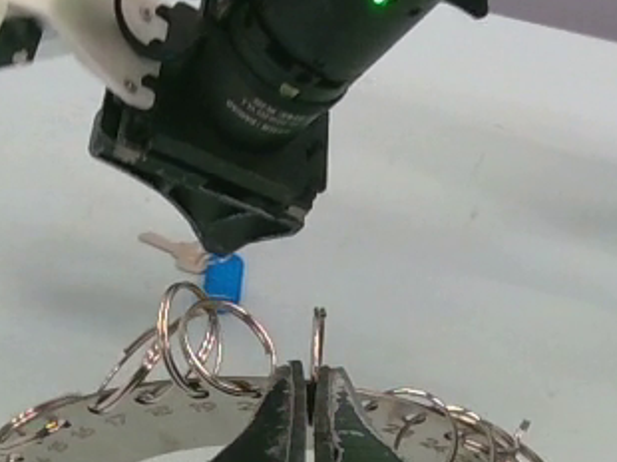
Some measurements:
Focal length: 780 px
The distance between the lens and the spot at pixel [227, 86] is 0.302 m.
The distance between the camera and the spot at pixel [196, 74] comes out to 0.307 m.
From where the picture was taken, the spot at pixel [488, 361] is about 0.422 m away.
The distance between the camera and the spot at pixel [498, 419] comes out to 0.394 m.
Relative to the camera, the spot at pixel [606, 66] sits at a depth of 0.645 m.
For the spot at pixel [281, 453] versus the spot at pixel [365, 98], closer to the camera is the spot at pixel [281, 453].
